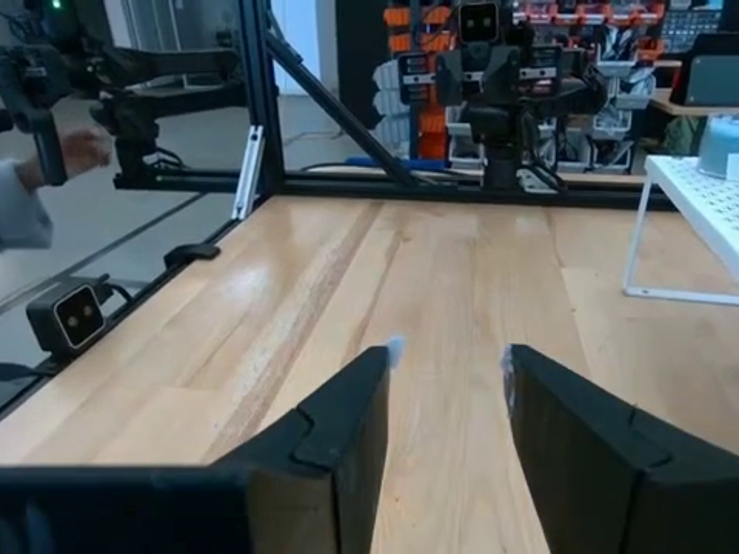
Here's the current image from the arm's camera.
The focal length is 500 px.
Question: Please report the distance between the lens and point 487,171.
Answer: Roughly 73.4cm.

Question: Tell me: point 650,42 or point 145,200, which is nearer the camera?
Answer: I'd say point 650,42.

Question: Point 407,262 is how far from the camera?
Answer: It's 57.4cm away.

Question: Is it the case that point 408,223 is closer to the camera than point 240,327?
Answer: No.

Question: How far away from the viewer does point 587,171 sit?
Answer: 219.4cm, roughly.

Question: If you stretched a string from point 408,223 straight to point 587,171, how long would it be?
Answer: Roughly 181.9cm.

